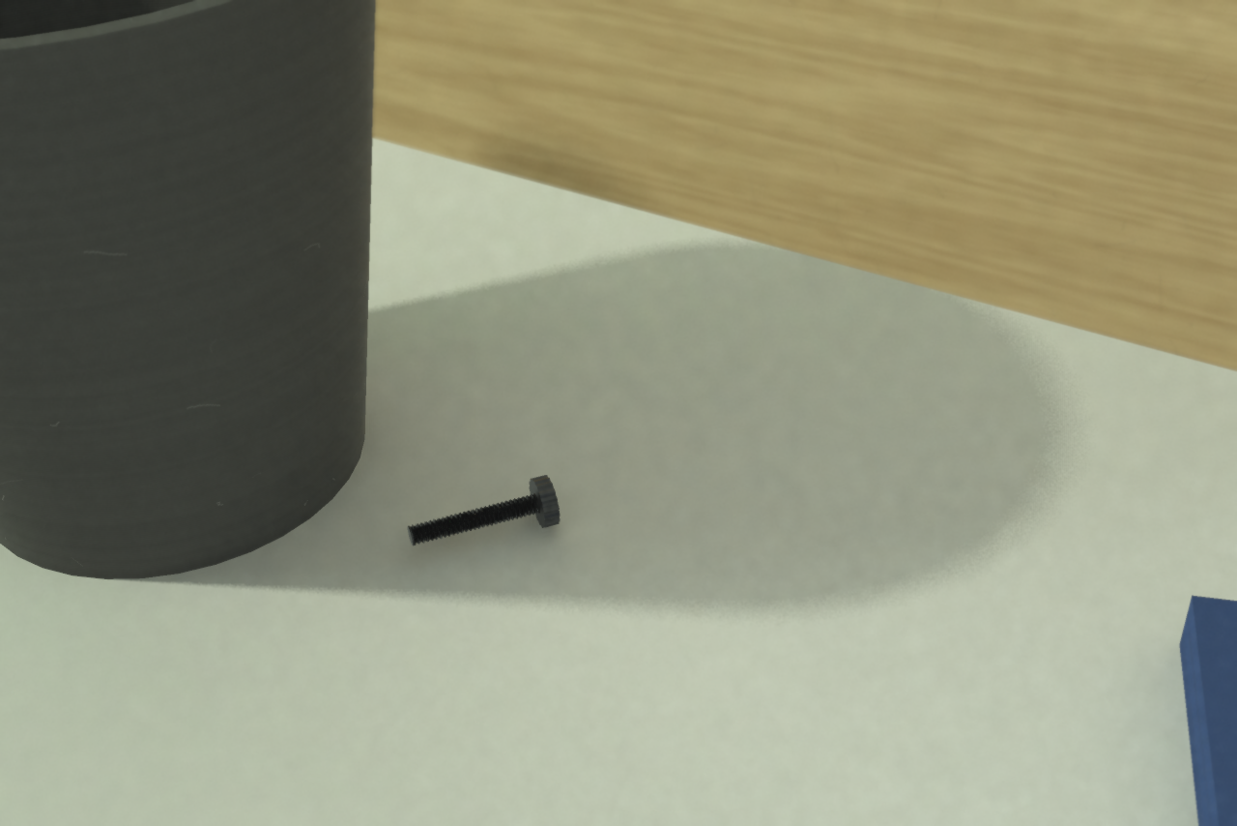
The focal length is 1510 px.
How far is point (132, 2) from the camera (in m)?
0.224
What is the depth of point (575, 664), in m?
0.191
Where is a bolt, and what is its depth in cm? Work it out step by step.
Location: (494, 514)
Edges: (408, 535), (556, 498)
Span in the image = √((556 - 408)² + (535 - 498)²) = 153 px
Physical span ≈ 2.1 cm
Depth = focal length × physical span / span in the image = 1510 × 2.1 / 153 = 20.7 cm
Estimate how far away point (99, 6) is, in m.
0.224
